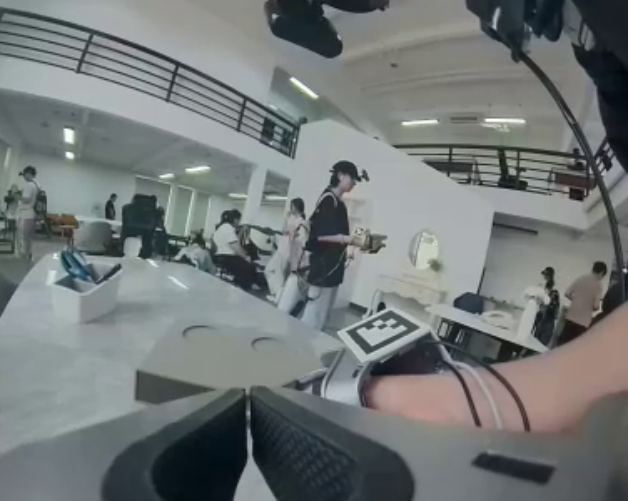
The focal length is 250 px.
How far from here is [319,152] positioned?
509.0 cm

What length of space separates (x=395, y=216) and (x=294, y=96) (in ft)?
13.625

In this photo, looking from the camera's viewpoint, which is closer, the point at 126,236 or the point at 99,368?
the point at 99,368

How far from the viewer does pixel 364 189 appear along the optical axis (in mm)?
4473

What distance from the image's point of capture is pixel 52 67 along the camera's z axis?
1.774 meters

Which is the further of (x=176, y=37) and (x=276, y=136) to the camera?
(x=276, y=136)

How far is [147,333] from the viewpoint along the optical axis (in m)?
0.366

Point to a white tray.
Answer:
(82, 289)

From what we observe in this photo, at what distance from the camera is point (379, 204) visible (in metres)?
4.341

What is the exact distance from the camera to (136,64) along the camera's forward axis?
2.781 meters

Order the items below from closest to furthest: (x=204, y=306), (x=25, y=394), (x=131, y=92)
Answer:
(x=25, y=394) → (x=204, y=306) → (x=131, y=92)

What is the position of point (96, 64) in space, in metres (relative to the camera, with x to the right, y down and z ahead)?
(-2.951, -2.866, 2.294)

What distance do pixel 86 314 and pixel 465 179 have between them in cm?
654.1

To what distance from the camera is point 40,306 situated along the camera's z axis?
0.280 m

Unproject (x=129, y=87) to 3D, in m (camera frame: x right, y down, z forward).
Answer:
(-2.569, -2.530, 2.709)

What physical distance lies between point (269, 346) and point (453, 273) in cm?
413.9

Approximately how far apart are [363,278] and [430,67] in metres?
5.513

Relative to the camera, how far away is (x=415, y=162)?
415.8 centimetres
